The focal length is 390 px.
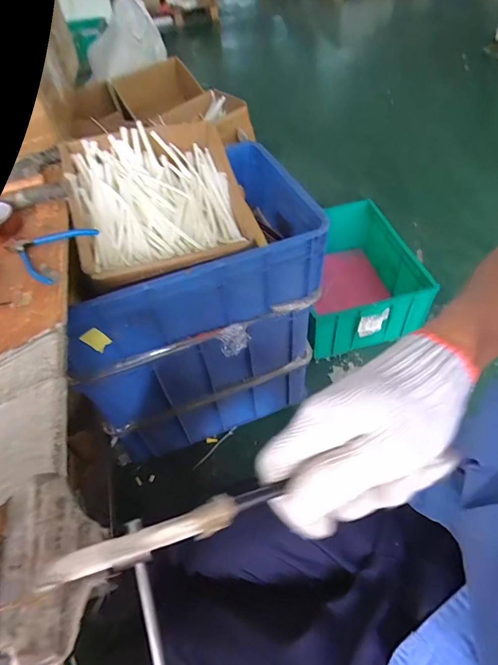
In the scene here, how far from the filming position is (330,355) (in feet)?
4.418

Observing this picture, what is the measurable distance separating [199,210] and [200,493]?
2.657 ft

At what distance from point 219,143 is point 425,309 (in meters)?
0.843

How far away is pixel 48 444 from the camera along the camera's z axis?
41.8 cm

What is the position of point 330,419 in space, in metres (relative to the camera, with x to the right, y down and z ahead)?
(0.048, 0.051, 0.228)

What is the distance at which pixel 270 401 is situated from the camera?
117.6cm

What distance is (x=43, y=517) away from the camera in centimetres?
25.2

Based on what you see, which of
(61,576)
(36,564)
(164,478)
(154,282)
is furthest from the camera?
(164,478)

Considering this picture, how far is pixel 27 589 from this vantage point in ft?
0.737

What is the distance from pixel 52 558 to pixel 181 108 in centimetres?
174.7

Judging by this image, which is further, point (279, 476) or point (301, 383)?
point (301, 383)

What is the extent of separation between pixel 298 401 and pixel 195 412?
33.0 centimetres

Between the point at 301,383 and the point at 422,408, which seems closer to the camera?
the point at 422,408

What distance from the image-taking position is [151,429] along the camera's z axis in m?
1.040

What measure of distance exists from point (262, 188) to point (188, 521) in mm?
938

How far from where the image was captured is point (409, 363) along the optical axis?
232 millimetres

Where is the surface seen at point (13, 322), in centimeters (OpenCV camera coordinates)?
(-32.3, -1.4, 53.4)

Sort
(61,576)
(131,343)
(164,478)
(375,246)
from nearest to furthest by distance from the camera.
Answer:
(61,576) < (131,343) < (164,478) < (375,246)

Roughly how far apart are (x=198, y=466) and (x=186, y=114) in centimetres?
139.6

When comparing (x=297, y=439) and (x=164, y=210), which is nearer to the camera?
(x=297, y=439)

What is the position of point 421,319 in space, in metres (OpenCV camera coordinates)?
(0.570, -0.043, 1.288)

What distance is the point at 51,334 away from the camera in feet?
1.681

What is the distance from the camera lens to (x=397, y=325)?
4.212 ft
